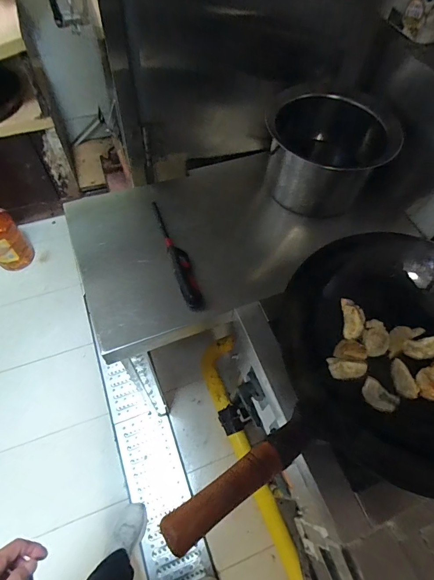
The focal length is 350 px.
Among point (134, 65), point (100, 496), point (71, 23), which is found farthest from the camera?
point (100, 496)

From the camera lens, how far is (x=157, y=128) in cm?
77.3

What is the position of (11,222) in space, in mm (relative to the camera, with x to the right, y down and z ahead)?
(-851, -281, 1440)

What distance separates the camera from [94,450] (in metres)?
1.241

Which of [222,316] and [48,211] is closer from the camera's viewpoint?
[222,316]

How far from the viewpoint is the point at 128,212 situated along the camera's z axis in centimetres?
76.2

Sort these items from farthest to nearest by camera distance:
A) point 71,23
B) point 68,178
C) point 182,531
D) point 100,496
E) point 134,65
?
1. point 68,178
2. point 100,496
3. point 71,23
4. point 134,65
5. point 182,531

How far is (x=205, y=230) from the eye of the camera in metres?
0.824

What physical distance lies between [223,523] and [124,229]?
3.308 feet

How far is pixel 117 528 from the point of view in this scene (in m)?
1.073

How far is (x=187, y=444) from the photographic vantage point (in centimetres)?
124.8

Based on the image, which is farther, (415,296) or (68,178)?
(68,178)

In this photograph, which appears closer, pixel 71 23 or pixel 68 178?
pixel 71 23

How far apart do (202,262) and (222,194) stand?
171 millimetres

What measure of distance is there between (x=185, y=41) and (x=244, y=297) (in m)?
0.574

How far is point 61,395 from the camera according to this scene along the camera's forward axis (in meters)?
1.379

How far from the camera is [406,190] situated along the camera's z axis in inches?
35.05

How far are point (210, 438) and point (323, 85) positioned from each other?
44.63 inches

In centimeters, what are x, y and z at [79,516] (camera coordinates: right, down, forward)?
(-44.7, 73.7, 113.1)

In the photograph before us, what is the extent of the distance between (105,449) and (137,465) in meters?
0.133

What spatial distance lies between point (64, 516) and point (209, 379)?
0.647 metres

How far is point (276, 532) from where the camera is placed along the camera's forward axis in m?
1.020

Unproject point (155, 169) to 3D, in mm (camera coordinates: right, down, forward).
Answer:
(-150, -292, 844)
